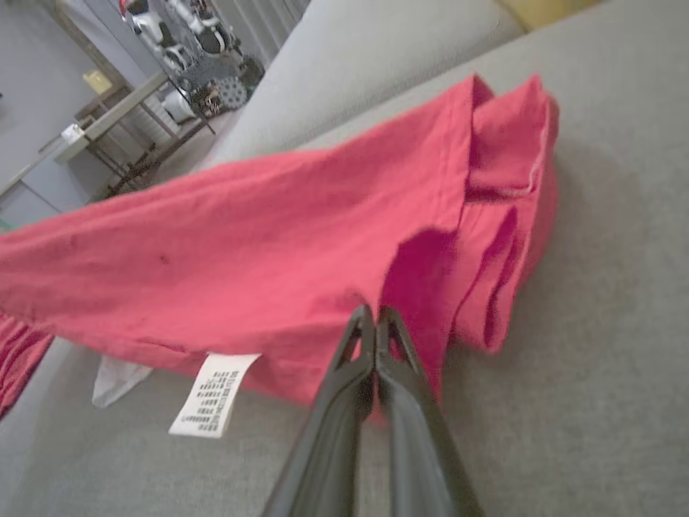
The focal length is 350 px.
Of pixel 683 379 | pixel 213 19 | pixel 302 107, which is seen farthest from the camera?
pixel 213 19

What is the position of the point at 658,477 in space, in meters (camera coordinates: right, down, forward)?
(0.090, 0.063, 0.087)

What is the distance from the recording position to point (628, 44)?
0.707 feet

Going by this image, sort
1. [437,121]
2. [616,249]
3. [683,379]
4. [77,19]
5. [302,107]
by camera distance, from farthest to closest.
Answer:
[77,19]
[302,107]
[437,121]
[616,249]
[683,379]

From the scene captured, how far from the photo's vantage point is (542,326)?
128mm

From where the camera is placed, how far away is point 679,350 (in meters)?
0.102

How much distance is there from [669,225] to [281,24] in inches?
150.02

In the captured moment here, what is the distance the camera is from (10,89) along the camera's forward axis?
2469mm

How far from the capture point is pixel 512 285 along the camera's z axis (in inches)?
4.83

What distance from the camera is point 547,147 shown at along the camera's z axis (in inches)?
5.88

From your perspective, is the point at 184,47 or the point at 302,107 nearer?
the point at 302,107

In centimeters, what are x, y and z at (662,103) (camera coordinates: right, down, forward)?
(15.9, -7.9, 16.7)

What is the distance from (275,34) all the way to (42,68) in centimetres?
179.2

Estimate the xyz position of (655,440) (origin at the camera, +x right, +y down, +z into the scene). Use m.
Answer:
(0.092, 0.054, 0.092)

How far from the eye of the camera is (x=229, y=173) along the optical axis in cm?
23.1

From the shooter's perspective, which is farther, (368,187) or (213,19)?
(213,19)

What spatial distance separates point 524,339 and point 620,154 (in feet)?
0.345

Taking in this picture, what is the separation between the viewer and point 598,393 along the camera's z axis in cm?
10.7

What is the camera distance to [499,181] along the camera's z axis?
0.164m

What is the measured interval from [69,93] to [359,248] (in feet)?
11.769

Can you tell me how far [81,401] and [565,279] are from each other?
1.094 ft

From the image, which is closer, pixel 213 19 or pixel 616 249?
pixel 616 249

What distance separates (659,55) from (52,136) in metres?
3.367
